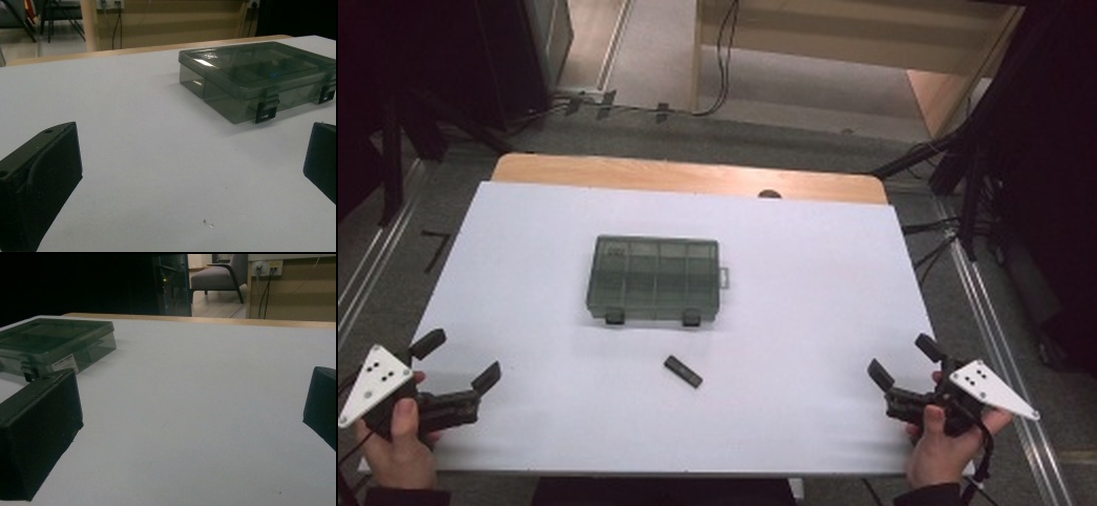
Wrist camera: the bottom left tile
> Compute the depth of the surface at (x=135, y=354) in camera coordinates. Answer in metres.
Approx. 0.371 m
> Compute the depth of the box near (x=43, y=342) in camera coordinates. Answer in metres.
Approx. 0.339 m
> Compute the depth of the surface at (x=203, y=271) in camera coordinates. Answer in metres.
Approx. 3.350 m
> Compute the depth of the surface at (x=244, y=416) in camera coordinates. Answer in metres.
Approx. 0.211 m
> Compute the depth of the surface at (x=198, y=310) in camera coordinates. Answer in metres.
Approx. 3.182 m
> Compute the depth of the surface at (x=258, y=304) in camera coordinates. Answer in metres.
Approx. 1.472 m
